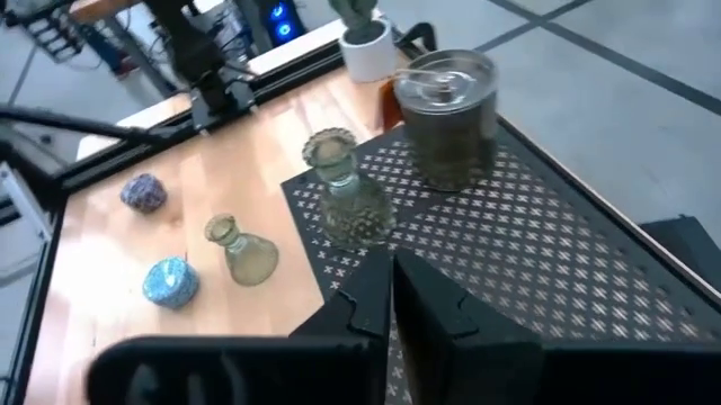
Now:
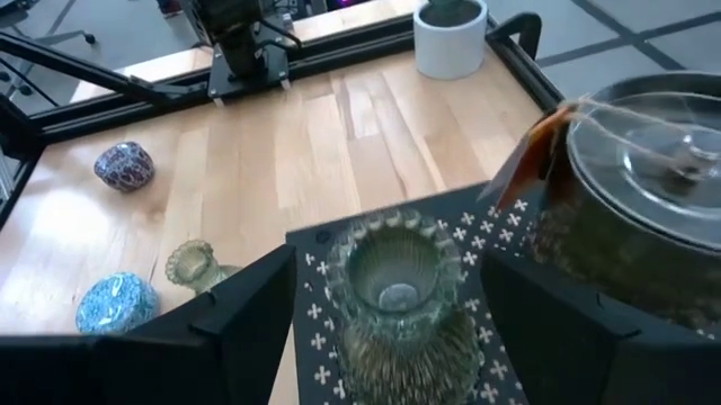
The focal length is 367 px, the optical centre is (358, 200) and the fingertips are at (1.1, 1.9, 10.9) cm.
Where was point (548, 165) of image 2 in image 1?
[399, 109]
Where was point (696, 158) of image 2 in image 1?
[441, 83]
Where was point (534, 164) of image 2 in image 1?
[391, 105]
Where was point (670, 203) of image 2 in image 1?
[442, 103]
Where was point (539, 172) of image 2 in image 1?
[399, 116]
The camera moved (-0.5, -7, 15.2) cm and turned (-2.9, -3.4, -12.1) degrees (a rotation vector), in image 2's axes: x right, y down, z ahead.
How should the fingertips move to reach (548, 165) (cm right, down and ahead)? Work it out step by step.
Same point in image 1: (399, 109)
Lens distortion: small
Corrected for the turn = (399, 109) rotated by (2.9, 3.4, 12.1) degrees = (442, 101)
Shift in x = 442 - 548 = -106 px
Pixels from centre = 442 - 358 = 84 px
Depth = (focal length × move right - pixels from centre × move ahead) / shift = (367 × (-0.5) - 84 × 15.2) / (-106) = (-183.5 - 1276.8) / (-106) = -1460.3 / (-106) = 13.8 cm
Right of the camera = (x - centre x) × depth / focal length = (548 - 358) × 13.8 / 367 = 7.1 cm
Down from the camera = (y - centre y) × depth / focal length = (165 - 200) × 13.8 / 367 = -1.3 cm
Offset = (right, down, depth) - fingertips = (7.1, -1.3, 13.8) - (1.1, 1.9, 10.9) = (6.0, -3.2, 2.9) cm
If I closed now, would that point be between the fingertips? no
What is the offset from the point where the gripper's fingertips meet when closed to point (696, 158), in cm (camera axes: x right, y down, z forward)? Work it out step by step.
Same point in image 1: (441, 83)
Lens distortion: small
Corrected for the turn = (441, 83) rotated by (2.9, 3.4, 12.1) degrees = (491, 83)
Shift in x = 491 - 696 = -205 px
Pixels from centre = 491 - 358 = 133 px
Depth = (focal length × move right - pixels from centre × move ahead) / shift = (367 × (-0.5) - 133 × 15.2) / (-205) = (-183.5 - 2021.6) / (-205) = -2205.1 / (-205) = 10.8 cm
Right of the camera ≈ 10.1 cm
Down from the camera ≈ -1.3 cm
Offset = (right, down, depth) - fingertips = (10.1, -1.3, 10.8) - (1.1, 1.9, 10.9) = (9.0, -3.2, -0.1) cm
If I closed now, would that point be between the fingertips? no
